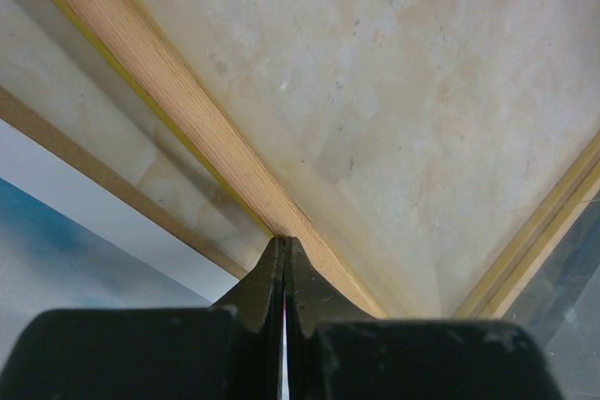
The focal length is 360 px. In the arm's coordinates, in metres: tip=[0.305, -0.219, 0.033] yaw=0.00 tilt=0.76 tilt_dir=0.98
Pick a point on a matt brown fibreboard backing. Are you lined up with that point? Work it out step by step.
Matt brown fibreboard backing: pixel (51, 137)
Spot straight below the gripper: (265, 232)
Gap right in the picture ≈ -0.077 m
Gap up in the picture ≈ 0.046 m
Picture right, in the arm's axes = (cos(yaw), sin(yaw)) = (cos(0.00), sin(0.00)) = (1.000, 0.000)
Picture up, in the arm's axes = (-sin(yaw), cos(yaw)) = (0.000, 1.000)
Move = gap right × picture right + gap up × picture up = -0.077 × (1.000, 0.000) + 0.046 × (0.000, 1.000) = (-0.077, 0.046) m
Goal = tip + move = (0.305, -0.219) + (-0.077, 0.046) = (0.228, -0.173) m
Length of the move = √((-0.077)² + 0.046²) = 0.090 m
Lined up (within 0.02 m)? 0.090 ≥ 0.02, so no
